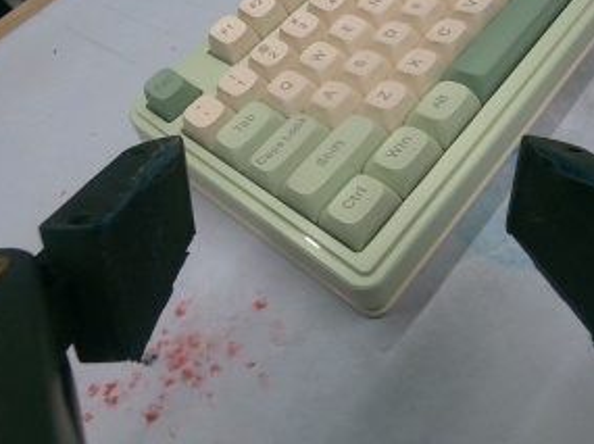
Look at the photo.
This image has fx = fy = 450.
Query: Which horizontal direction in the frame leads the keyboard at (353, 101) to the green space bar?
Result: right
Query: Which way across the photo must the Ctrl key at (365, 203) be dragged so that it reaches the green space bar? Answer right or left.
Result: right
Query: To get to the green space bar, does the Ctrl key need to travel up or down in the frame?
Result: up
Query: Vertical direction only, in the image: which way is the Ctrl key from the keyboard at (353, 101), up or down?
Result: down
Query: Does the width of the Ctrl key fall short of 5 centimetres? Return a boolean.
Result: true
